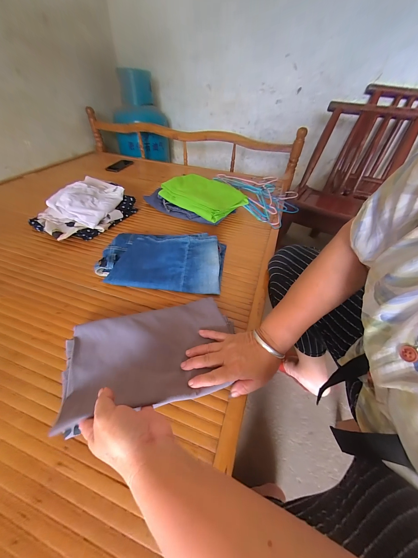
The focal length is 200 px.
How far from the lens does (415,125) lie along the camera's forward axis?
0.82 m

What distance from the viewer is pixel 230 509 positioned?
0.15 m

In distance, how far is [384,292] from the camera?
197 millimetres

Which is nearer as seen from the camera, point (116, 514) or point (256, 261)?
point (116, 514)

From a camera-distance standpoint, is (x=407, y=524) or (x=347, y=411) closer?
(x=407, y=524)

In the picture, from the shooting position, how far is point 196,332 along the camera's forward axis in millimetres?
378

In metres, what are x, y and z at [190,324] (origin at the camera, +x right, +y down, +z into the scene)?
(-0.036, 0.087, 0.389)

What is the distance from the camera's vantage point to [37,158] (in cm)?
101.3

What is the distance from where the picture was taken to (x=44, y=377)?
0.34 m

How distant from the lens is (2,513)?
0.24 m

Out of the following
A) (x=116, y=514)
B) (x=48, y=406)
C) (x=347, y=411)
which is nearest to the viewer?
(x=116, y=514)

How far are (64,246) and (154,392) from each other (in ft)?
1.68

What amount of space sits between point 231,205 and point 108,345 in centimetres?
57.6

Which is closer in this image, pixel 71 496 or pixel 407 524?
pixel 407 524

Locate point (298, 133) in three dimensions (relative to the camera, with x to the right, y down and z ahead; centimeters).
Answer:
(41.6, -67.3, 94.0)

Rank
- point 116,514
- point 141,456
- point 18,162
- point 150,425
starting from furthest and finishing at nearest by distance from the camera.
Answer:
point 18,162, point 116,514, point 150,425, point 141,456

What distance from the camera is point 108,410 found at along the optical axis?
214mm

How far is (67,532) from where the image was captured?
9.04 inches

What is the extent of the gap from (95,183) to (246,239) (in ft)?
1.84

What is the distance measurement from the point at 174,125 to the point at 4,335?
189.7 cm

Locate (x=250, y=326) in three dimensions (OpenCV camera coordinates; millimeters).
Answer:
(86, 99, 420)

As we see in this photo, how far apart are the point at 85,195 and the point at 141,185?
0.38 metres

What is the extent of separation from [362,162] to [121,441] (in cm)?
144.5
